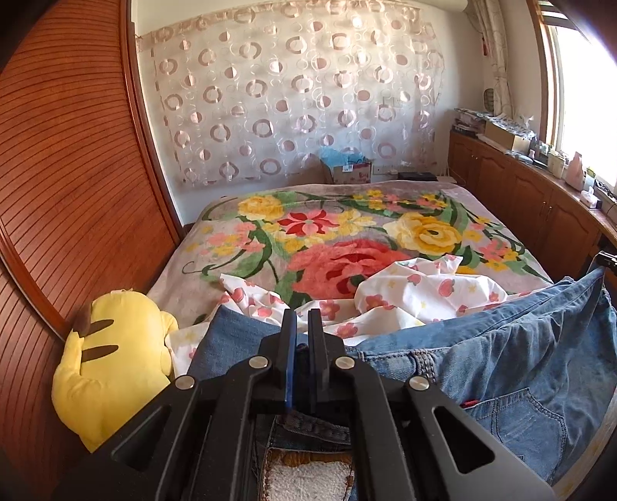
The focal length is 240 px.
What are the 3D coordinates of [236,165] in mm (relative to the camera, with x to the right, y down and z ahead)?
(-507, -717, 1673)

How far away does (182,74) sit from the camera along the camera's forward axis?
1166mm

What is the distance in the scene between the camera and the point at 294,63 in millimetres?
1223

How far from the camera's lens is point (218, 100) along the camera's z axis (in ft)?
4.423

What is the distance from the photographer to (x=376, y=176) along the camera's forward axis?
67.26 inches

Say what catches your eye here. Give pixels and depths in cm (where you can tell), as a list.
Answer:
- whole yellow plush toy [112, 362]: 28.7 cm
- jeans [513, 347]
- slatted wooden wardrobe [66, 162]
- bed [216, 247]: 81.2 cm

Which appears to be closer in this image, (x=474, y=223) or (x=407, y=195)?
(x=474, y=223)

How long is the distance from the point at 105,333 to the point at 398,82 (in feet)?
6.695

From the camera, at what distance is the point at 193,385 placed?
2.52 inches

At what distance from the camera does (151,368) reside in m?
0.335

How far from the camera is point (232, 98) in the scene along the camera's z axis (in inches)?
53.14

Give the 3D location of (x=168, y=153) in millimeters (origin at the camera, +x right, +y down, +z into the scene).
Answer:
(-1069, -842, 1549)

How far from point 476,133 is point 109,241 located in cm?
220.7

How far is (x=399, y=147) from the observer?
1598 mm

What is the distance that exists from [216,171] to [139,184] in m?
1.077

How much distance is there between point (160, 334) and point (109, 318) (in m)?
0.117

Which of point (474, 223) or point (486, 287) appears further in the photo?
point (474, 223)

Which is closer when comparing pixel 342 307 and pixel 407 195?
pixel 342 307
